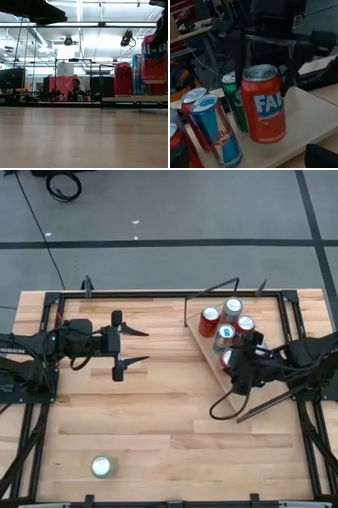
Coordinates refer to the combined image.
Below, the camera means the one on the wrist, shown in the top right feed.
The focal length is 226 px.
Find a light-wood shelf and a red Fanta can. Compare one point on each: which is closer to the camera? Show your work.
Light-wood shelf: pixel (315, 120), depth ≈ 45.1 cm
Red Fanta can: pixel (264, 107), depth ≈ 33.7 cm
Comparison: 33.7 < 45.1
Closer to the camera: red Fanta can
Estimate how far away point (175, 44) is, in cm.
280.2
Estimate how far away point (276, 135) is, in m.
0.36
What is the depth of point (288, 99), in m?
0.55
